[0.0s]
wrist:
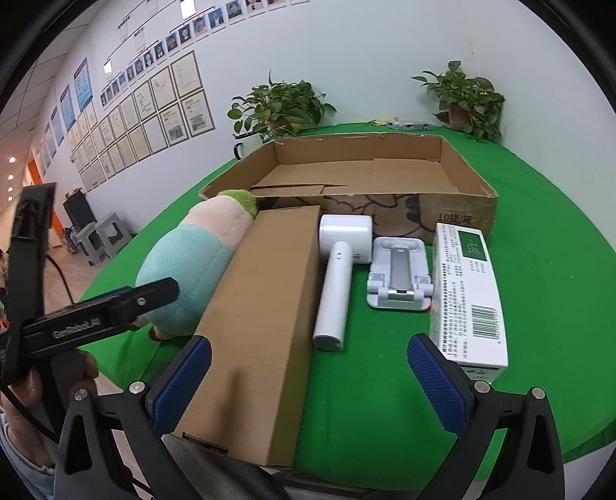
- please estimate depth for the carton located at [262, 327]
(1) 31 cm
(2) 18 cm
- (2) 18 cm
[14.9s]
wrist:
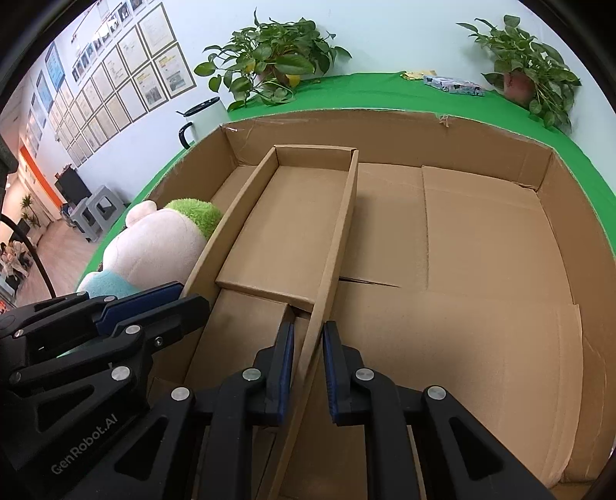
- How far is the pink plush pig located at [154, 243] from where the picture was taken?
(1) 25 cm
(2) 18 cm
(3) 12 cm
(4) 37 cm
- (3) 12 cm
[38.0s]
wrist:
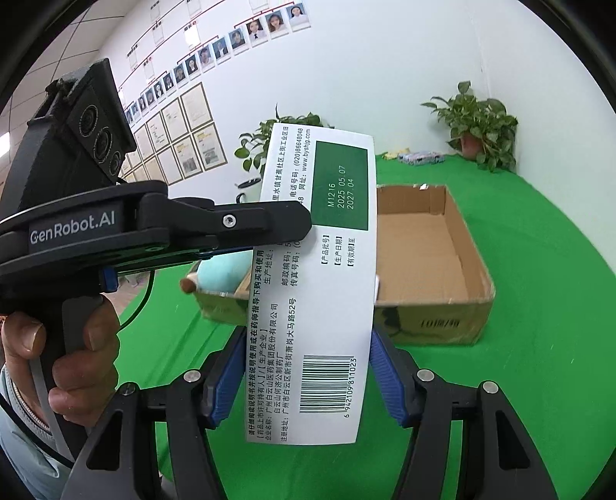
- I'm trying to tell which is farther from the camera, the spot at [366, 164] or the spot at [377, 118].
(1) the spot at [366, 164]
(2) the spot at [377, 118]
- (2) the spot at [377, 118]
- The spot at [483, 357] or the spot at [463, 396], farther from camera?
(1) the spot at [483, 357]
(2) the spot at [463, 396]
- (1) the spot at [483, 357]
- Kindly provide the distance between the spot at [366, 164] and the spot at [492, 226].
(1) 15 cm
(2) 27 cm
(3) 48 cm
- (3) 48 cm
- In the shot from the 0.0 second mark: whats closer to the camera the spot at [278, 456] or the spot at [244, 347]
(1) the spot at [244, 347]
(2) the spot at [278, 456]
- (2) the spot at [278, 456]
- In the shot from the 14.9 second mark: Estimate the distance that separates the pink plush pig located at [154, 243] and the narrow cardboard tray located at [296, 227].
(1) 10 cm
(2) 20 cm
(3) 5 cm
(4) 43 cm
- (1) 10 cm
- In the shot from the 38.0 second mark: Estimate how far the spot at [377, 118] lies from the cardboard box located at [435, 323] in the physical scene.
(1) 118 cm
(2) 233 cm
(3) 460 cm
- (1) 118 cm
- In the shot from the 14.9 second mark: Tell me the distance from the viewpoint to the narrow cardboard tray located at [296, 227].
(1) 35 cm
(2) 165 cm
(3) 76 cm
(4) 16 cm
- (4) 16 cm
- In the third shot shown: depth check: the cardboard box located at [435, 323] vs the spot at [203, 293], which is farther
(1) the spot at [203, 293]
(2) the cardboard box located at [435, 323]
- (1) the spot at [203, 293]
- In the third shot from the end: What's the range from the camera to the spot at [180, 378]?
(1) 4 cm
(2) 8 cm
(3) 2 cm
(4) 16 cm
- (2) 8 cm
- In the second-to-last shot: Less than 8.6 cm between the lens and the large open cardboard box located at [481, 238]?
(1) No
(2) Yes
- (1) No
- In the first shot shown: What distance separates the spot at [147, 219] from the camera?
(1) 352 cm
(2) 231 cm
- (2) 231 cm
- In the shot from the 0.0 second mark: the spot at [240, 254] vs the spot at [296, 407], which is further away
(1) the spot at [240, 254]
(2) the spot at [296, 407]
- (1) the spot at [240, 254]
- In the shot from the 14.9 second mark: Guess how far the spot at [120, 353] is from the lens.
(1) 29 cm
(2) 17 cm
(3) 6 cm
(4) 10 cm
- (3) 6 cm
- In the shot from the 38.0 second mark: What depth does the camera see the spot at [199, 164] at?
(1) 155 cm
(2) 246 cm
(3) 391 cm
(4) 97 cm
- (1) 155 cm
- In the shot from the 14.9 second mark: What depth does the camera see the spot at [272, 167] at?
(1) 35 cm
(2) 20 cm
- (2) 20 cm
